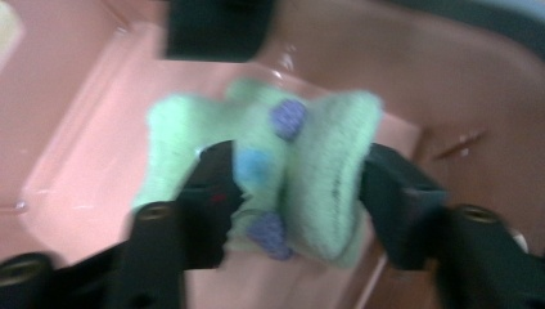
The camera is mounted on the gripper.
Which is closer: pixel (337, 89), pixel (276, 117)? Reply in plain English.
Of the two, pixel (337, 89) and pixel (276, 117), the one nearest the camera is pixel (276, 117).
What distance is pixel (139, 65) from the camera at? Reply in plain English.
The z-distance from the camera to pixel (139, 65) is 8.0 inches.
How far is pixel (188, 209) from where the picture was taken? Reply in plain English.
The distance between the camera and pixel (188, 209) comes out to 2.8 inches.
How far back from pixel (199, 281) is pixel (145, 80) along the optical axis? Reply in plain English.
The difference in camera distance, pixel (145, 80) minus pixel (199, 281), is 1.5 inches.
